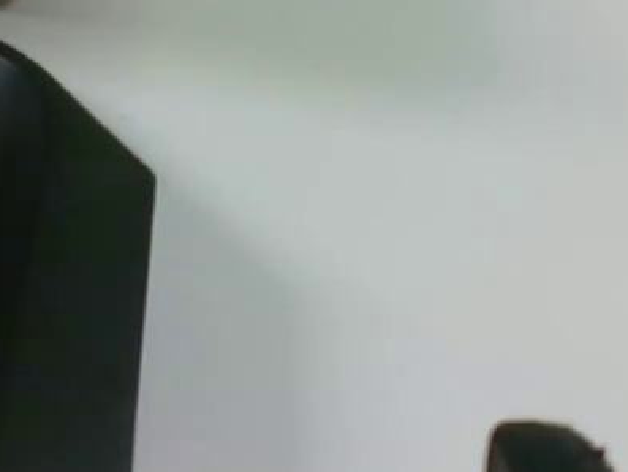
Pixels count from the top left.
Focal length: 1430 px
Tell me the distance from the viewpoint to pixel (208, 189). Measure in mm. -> 373 millimetres
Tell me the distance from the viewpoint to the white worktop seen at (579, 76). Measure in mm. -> 467 millimetres
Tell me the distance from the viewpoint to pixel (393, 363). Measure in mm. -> 343 millimetres
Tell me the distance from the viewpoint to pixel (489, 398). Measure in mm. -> 344 millimetres
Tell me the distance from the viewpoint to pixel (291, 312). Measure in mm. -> 347 millimetres
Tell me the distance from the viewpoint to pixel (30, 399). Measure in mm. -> 269 millimetres
